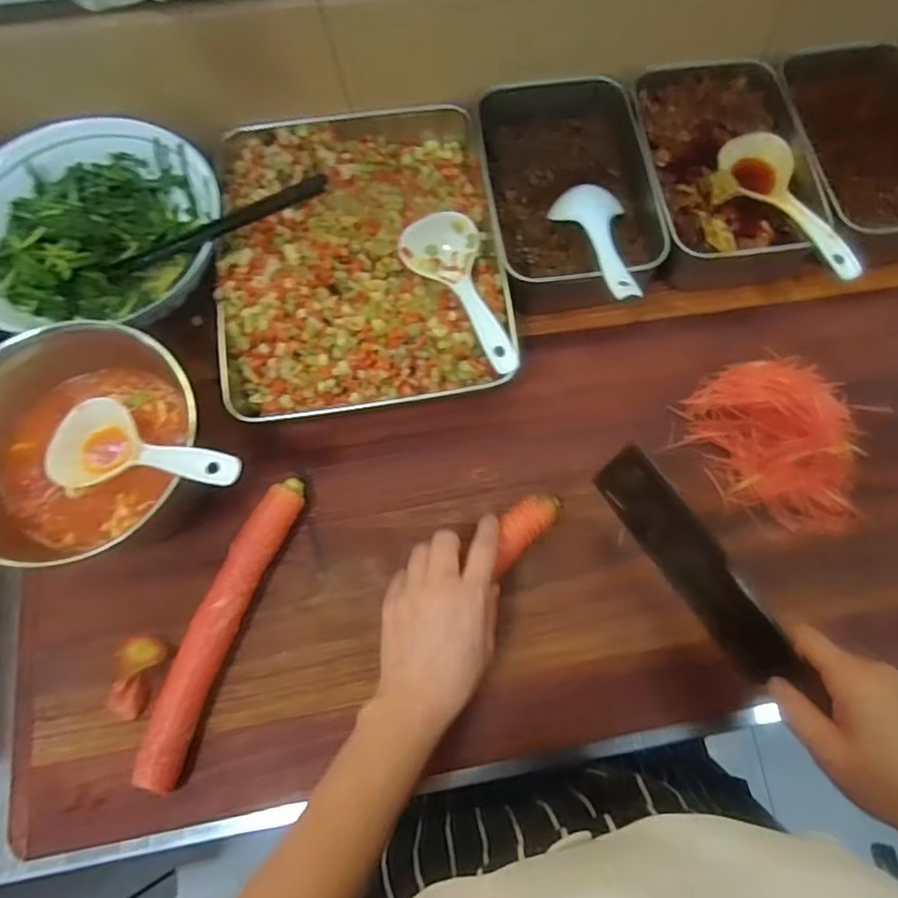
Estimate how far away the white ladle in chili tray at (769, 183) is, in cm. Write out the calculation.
Edges: (712, 176), (863, 269)
Real size ≈ 16.1 cm
Apparent size = √((863 − 712)² + (269 − 176)²) = 177 px
Focal length ≈ 620 px
Depth = focal length × real size / apparent size = 620 × 16.1 / 177 = 56.4 cm
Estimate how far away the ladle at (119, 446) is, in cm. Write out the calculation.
Edges: (43, 465), (241, 461)
Real size ≈ 14.0 cm
Apparent size = √((241 − 43)² + (465 − 461)²) = 198 px
Depth = focal length × real size / apparent size = 620 × 14.0 / 198 = 43.8 cm
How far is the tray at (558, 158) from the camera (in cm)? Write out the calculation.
Edges: (554, 80), (597, 278)
Real size ≈ 18.9 cm
Apparent size = √((597 − 554)² + (278 − 80)²) = 203 px
Depth = focal length × real size / apparent size = 620 × 18.9 / 203 = 57.7 cm
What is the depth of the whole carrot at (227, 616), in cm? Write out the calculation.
Edges: (285, 480), (143, 790)
Real size ≈ 25.6 cm
Apparent size = √((285 − 143)² + (790 − 480)²) = 341 px
Depth = focal length × real size / apparent size = 620 × 25.6 / 341 = 46.5 cm
